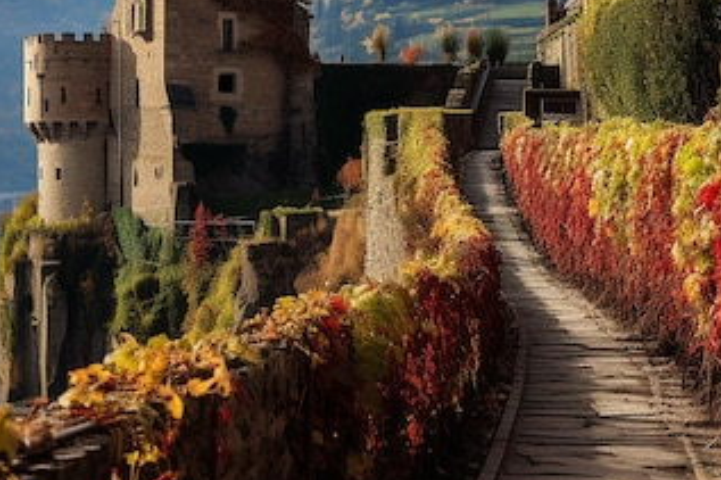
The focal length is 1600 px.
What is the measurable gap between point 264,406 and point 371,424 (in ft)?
6.39

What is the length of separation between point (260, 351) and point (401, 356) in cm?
258

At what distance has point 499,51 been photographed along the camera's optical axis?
2668 inches

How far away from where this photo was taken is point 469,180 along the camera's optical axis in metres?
35.4

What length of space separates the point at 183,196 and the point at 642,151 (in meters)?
49.2

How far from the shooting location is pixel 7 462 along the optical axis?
3741mm

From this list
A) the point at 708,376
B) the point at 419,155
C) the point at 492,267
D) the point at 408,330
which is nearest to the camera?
the point at 408,330

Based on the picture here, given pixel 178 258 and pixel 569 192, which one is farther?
pixel 178 258

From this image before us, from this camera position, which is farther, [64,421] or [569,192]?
[569,192]

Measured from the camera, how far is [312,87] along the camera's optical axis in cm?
6643

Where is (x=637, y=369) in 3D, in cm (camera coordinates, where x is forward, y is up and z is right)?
(1388, -112, 240)

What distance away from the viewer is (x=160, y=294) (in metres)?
62.1

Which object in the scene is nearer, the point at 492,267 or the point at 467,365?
the point at 467,365

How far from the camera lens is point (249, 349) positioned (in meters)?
6.12

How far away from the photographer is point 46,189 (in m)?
68.2

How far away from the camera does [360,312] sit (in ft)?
26.8

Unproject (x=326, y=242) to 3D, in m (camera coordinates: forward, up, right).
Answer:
(50.55, -0.07, -1.08)

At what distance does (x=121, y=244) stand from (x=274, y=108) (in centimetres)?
843

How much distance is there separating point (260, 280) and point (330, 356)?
144 feet

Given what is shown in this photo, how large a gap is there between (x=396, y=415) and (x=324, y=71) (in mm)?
59651

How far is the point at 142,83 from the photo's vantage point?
64.3 metres

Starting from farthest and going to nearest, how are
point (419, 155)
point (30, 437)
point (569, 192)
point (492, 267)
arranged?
point (419, 155) → point (569, 192) → point (492, 267) → point (30, 437)

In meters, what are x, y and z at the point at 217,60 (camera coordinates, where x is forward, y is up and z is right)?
(63.79, 7.17, -5.72)
